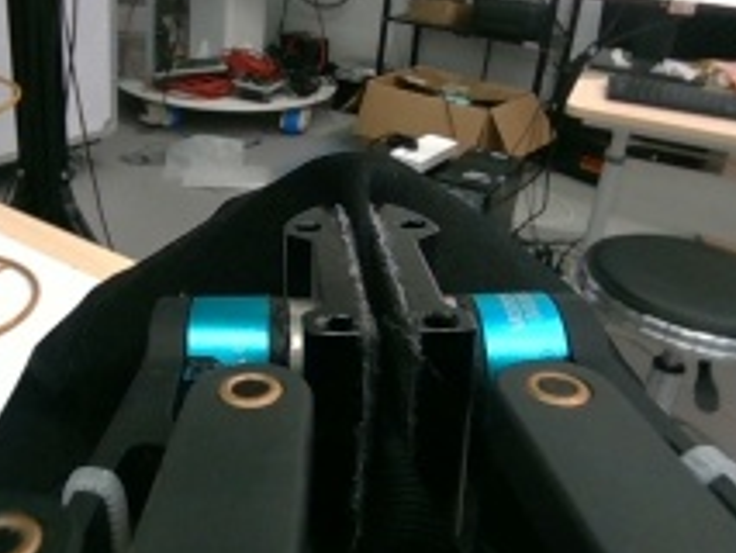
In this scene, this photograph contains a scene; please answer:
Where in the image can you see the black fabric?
(115, 316)

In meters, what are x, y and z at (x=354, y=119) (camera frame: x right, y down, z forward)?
(-0.072, -0.724, 3.434)

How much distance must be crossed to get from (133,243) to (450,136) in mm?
1203

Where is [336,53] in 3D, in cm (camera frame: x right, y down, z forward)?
(-16.0, -110.3, 366.2)

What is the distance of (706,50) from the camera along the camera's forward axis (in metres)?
1.81

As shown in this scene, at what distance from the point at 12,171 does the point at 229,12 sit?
1274 millimetres

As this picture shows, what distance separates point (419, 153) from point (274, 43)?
198.0cm

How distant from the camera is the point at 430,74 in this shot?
10.438ft

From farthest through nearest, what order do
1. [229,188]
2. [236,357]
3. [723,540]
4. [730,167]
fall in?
[229,188] > [730,167] > [236,357] > [723,540]

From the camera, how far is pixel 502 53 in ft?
10.78

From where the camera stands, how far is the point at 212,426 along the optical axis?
0.07 m

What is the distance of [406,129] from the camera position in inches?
110.41

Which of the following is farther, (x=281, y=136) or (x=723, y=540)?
(x=281, y=136)

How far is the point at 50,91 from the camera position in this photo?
1479 mm

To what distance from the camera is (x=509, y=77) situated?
129.83 inches

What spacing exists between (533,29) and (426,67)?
0.66m

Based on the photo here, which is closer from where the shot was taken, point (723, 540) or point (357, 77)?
point (723, 540)

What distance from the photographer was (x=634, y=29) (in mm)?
1766
